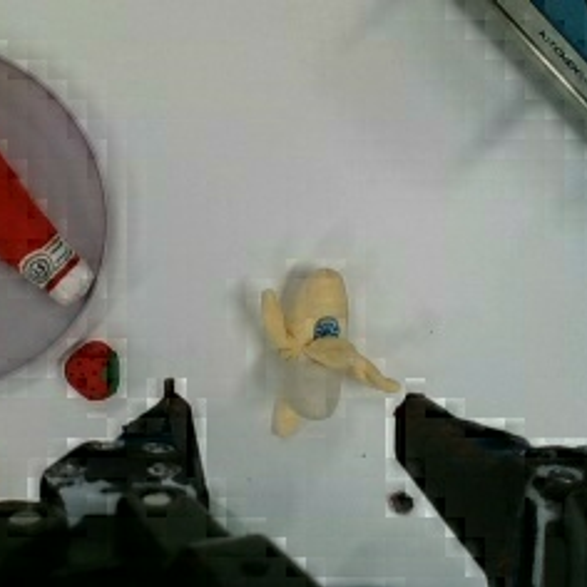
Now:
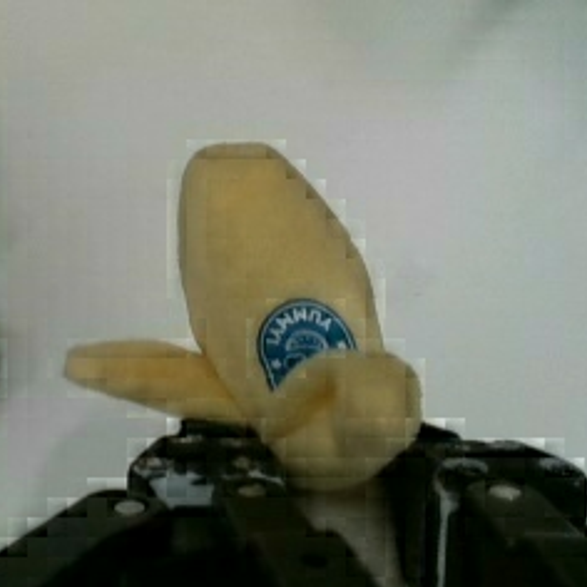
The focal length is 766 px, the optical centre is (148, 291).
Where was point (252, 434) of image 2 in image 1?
on the gripper
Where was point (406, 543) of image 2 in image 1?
on the gripper
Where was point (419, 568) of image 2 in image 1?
on the gripper
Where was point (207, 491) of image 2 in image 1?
on the gripper
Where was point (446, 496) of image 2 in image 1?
on the gripper
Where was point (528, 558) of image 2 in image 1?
on the gripper
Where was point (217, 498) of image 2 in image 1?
on the gripper
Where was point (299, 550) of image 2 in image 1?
on the gripper
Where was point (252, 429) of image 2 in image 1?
on the gripper
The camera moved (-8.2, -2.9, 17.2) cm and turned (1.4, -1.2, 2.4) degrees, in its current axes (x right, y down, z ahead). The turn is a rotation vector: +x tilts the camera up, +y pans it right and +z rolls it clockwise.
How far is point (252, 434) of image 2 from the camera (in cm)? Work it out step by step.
In image 1: it moves with the camera, so can't triangulate
Depth ≈ 14.8 cm
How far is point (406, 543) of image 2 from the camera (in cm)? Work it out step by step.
In image 1: it moves with the camera, so can't triangulate
Depth ≈ 13.9 cm
